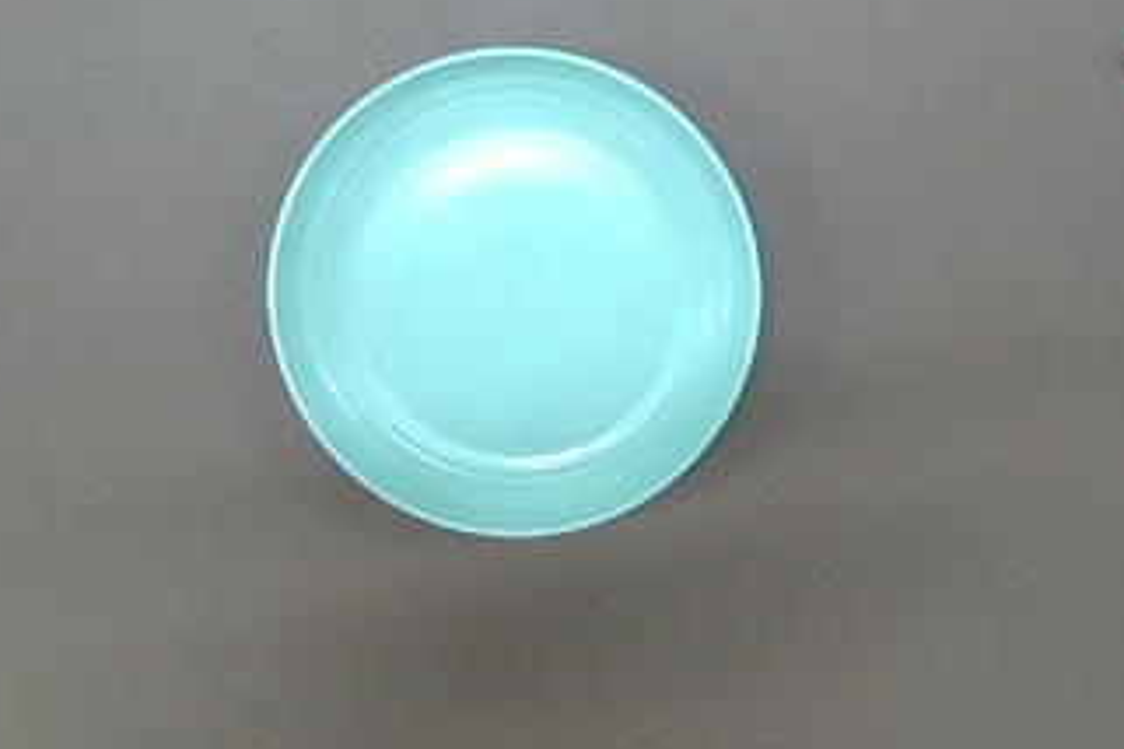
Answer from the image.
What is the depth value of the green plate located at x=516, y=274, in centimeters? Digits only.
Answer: 55.8
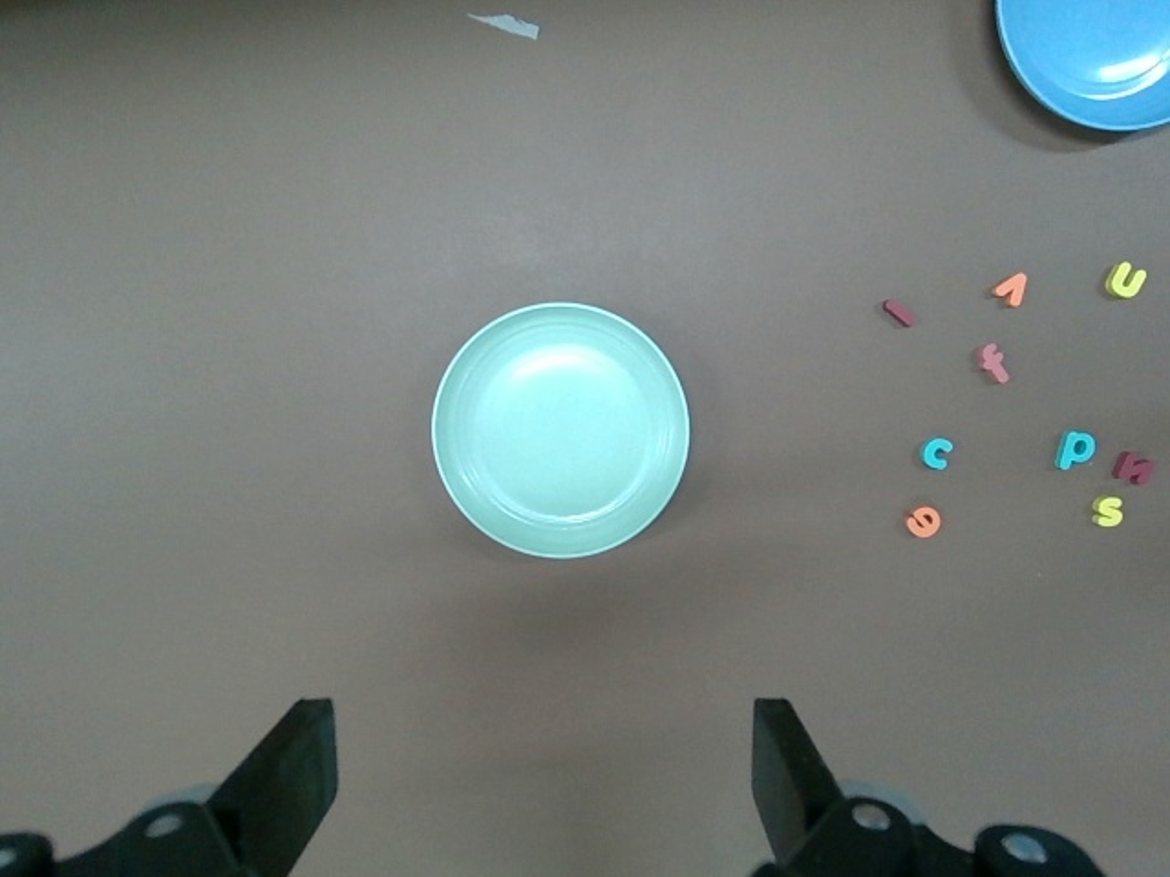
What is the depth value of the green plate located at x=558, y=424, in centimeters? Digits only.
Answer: 55.9
